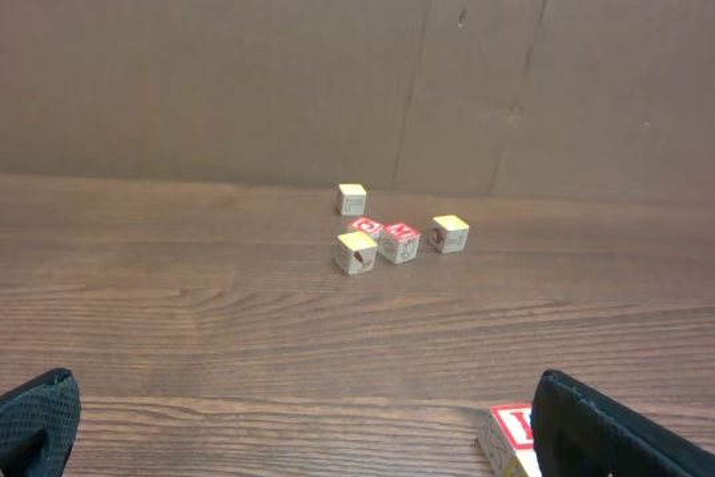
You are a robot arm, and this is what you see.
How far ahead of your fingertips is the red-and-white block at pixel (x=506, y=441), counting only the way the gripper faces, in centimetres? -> 10.1 centimetres
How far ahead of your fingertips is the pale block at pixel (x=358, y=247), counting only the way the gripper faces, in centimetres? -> 30.8 centimetres
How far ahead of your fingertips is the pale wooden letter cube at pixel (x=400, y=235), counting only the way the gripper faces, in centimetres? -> 33.7 centimetres
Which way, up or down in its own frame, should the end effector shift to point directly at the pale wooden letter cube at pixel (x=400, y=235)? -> down
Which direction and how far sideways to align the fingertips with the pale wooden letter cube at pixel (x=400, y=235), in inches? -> right by 4.1 inches
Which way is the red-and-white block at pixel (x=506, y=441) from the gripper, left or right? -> right
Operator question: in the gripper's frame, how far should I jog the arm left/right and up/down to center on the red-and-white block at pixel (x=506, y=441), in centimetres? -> right by 12.0 centimetres, down by 14.1 centimetres
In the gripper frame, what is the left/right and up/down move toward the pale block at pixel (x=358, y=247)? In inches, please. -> right by 2.3 inches, down by 4.7 inches
